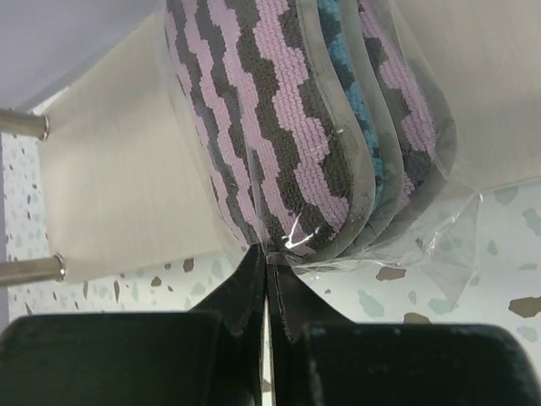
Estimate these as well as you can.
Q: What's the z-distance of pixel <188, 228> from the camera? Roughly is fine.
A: 26 centimeters.
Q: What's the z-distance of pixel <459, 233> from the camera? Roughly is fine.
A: 21 centimeters.
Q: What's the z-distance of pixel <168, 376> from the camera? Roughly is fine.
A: 3 centimeters.
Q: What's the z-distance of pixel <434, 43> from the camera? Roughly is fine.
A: 17 centimeters.
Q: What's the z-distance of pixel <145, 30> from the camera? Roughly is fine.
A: 30 centimeters.
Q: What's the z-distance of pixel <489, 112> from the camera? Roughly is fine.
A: 15 centimeters.
